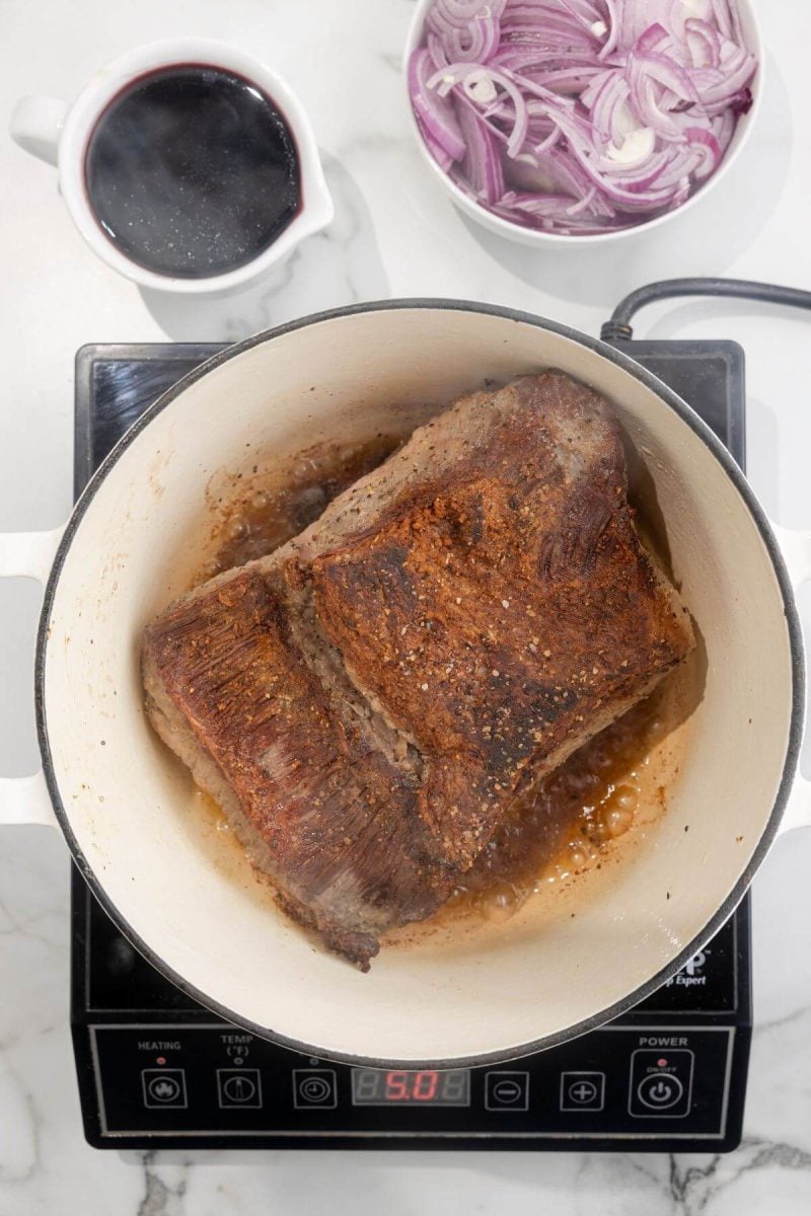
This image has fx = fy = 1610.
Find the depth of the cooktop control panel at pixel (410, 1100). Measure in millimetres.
Relative to the camera, the cooktop control panel at pixel (410, 1100) sits at a depth of 679 millimetres.
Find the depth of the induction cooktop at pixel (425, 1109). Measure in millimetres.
Relative to the camera, the induction cooktop at pixel (425, 1109) sits at a depth of 682 millimetres.
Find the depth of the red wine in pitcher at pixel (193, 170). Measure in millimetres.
Relative to the camera, the red wine in pitcher at pixel (193, 170) sits at a depth of 672 millimetres.
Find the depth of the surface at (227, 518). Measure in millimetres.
Relative to the camera, the surface at (227, 518) sits at a depth of 676 millimetres.
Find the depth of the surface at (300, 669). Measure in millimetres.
Relative to the camera, the surface at (300, 669) sits at a depth of 641 millimetres.
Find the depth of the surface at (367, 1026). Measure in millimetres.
Relative to the camera, the surface at (367, 1026) sits at a depth of 607 millimetres.
